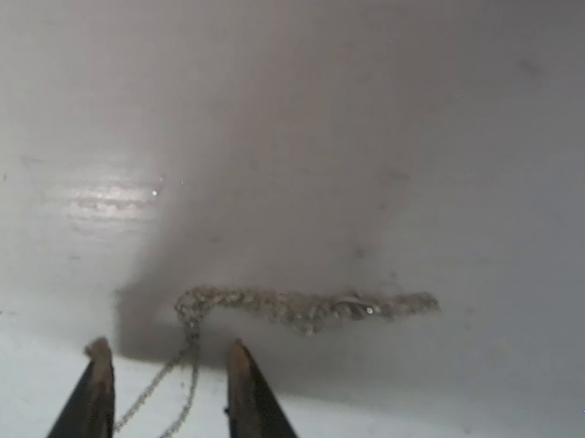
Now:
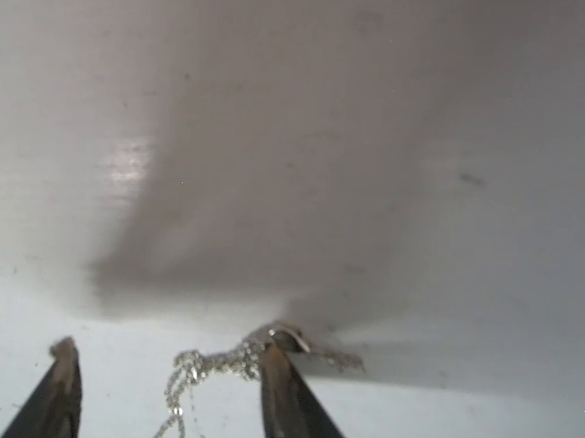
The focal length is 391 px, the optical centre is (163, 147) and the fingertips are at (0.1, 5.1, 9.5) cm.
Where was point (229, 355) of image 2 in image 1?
[253, 290]
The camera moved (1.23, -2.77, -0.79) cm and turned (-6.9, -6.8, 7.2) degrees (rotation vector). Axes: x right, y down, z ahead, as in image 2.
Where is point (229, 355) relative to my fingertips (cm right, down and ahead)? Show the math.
Same point in image 1: (253, 290)
Lens distortion: small
With the camera's turn undone = (253, 290) rotated by (6.9, 6.8, -7.2) degrees = (314, 228)
Parallax in y = 228 - 355 = -127 px
Pixels from centre = 228 - 147 = 81 px
Depth = (focal length * move down - pixels from centre * move ahead) / parallax = (391 * (-2.77) - 81 * (-0.79)) / (-127) = (-1083.07 - (-63.99)) / (-127) = -1019.08 / (-127) = 8.0 cm
Right of the camera ~ 1.4 cm
Down from the camera ~ 4.0 cm
Offset = (right, down, depth) - fingertips = (1.4, 4.0, 8.0) - (0.1, 5.1, 9.5) = (1.3, -1.1, -1.5) cm
Between the fingers? maybe
